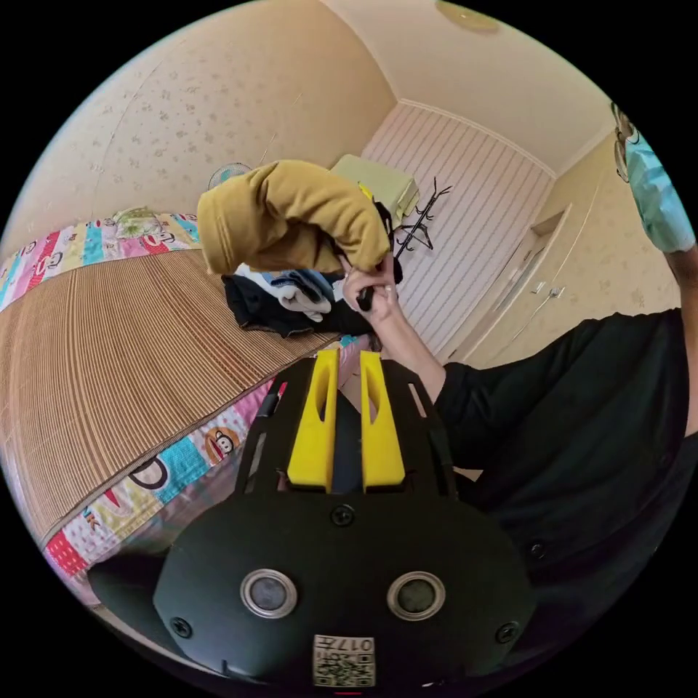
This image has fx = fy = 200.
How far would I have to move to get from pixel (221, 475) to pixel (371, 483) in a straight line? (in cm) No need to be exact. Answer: About 39 cm
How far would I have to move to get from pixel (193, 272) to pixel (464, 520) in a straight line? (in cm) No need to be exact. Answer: About 92 cm
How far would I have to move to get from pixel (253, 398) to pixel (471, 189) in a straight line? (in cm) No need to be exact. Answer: About 266 cm
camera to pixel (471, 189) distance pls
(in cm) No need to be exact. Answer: About 154 cm
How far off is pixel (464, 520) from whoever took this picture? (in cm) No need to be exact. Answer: About 4 cm
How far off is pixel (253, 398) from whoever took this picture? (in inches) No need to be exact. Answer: About 16 in
